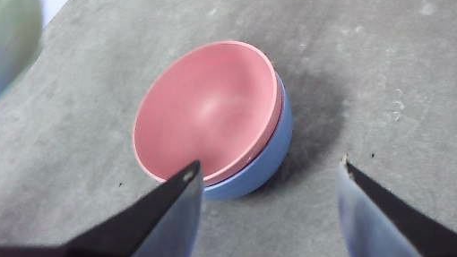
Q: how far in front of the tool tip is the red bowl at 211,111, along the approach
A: roughly 29 cm
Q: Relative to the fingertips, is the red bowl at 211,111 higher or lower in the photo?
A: higher
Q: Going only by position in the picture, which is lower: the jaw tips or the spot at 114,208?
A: the spot at 114,208
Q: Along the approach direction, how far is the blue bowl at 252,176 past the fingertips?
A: roughly 18 cm
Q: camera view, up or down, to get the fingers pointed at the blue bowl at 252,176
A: down
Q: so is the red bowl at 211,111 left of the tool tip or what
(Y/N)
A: Y
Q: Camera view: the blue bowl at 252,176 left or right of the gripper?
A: left
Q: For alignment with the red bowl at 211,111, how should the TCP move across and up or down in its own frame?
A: left 7 cm, down 11 cm
